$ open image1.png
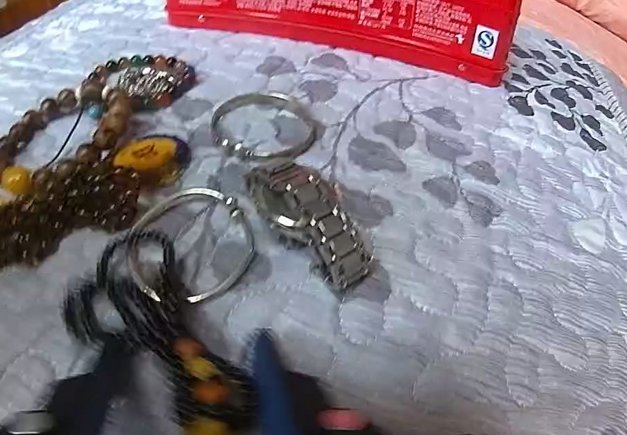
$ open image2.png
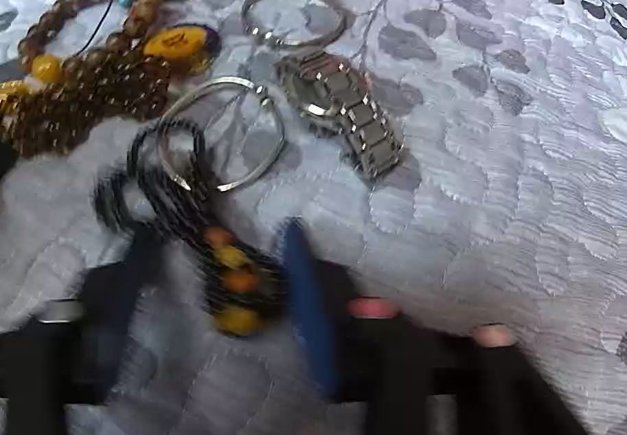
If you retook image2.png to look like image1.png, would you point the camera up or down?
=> up
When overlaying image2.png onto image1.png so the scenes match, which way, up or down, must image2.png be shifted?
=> down
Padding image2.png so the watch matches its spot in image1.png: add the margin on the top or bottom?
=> top
